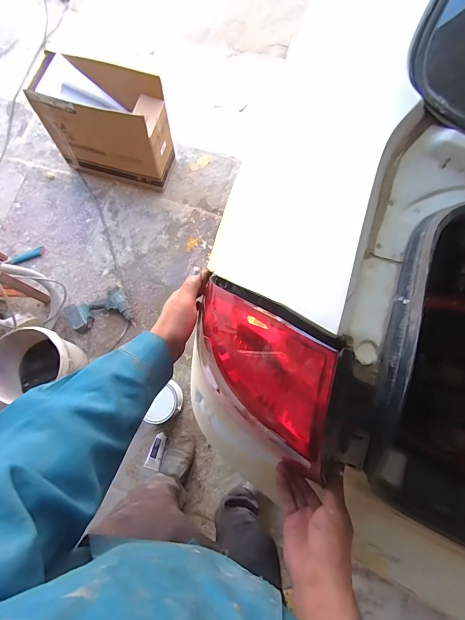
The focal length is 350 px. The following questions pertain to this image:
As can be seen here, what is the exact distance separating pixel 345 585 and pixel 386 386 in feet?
0.783

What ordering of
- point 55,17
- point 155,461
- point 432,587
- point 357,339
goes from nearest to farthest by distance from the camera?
point 357,339, point 432,587, point 155,461, point 55,17

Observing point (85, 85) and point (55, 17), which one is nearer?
point (85, 85)

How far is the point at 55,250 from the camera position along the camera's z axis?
60.59 inches

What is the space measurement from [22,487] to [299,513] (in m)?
0.370

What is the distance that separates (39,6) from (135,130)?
5.312ft

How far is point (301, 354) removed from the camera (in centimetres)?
32.6

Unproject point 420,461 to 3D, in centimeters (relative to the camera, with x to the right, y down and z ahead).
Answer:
(34.5, 28.0, 63.9)

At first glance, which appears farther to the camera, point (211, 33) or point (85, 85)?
point (211, 33)

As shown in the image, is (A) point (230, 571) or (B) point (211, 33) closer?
(A) point (230, 571)

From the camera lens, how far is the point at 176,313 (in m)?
0.480

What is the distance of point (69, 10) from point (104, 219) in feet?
5.174

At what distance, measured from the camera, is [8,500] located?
0.274 meters

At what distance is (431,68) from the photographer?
1.233 feet

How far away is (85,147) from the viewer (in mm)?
1473

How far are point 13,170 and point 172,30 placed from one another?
4.222ft

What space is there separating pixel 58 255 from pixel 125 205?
0.369 meters

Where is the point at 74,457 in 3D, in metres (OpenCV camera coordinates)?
(-0.157, 0.147, 0.346)

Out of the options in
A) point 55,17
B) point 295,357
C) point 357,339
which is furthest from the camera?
point 55,17

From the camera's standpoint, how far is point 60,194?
1595 mm

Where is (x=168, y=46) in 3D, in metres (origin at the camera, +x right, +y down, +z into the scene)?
(-0.372, -1.539, 2.027)

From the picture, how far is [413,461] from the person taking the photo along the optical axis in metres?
0.641

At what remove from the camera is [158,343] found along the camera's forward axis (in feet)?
1.560
